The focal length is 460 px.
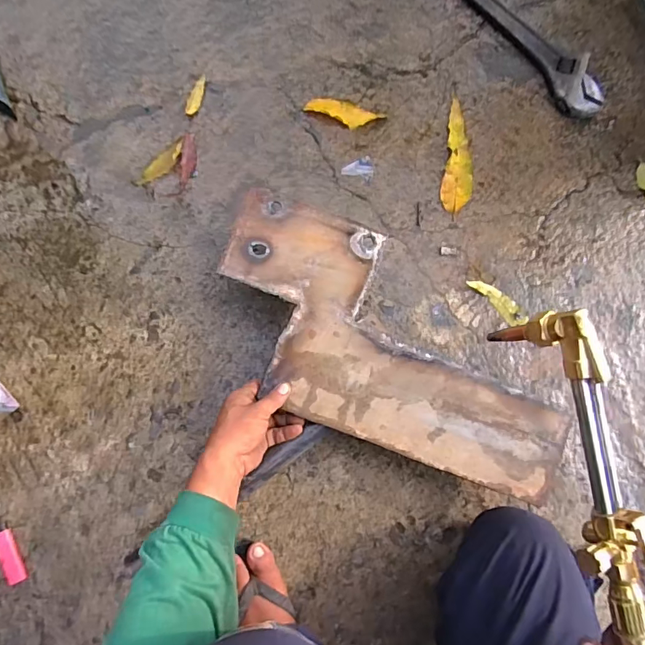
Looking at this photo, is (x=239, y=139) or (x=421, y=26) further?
(x=421, y=26)

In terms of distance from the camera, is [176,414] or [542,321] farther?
[176,414]

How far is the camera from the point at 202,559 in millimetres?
411

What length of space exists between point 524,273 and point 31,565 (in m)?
0.80

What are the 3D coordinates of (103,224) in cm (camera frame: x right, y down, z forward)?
(-31.3, -13.4, 68.8)

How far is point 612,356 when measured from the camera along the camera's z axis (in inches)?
26.81

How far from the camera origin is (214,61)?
2.531 feet

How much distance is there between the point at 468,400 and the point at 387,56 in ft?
1.85

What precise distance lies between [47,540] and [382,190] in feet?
2.22

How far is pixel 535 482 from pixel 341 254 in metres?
0.38

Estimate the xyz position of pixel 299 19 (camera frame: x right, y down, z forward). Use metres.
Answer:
(-0.036, -0.468, 0.798)

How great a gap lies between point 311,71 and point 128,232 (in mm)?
381

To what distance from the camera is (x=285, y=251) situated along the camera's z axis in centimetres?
61.2

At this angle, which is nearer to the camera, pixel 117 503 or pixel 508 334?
pixel 508 334

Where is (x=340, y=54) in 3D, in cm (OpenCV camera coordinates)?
(3.0, -41.2, 78.5)

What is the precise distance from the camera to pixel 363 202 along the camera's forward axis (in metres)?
0.72

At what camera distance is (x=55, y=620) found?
1.788ft

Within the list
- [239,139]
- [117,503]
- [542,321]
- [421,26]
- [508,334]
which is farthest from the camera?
[421,26]

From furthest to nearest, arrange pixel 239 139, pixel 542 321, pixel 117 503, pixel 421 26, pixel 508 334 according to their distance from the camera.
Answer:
pixel 421 26, pixel 239 139, pixel 117 503, pixel 508 334, pixel 542 321

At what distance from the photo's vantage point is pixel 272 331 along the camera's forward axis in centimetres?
65.5

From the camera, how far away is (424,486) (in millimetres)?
606

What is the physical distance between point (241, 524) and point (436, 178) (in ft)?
1.92

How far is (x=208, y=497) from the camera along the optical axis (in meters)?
0.46
